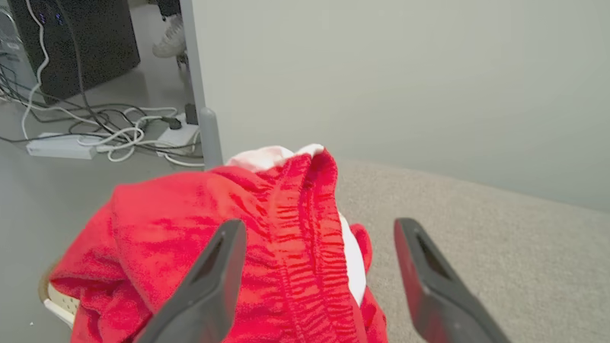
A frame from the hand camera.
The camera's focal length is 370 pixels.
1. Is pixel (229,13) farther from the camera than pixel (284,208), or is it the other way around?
Pixel (229,13) sits farther back.
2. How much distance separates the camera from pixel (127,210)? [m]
The camera is 0.18 metres from pixel (127,210).
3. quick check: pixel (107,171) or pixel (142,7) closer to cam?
Pretty sure it's pixel (107,171).
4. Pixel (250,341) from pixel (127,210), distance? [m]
Close to 0.09 metres.
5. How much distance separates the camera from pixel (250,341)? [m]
Its depth is about 0.15 metres.
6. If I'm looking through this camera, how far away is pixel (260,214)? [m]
About 0.19 metres from the camera.
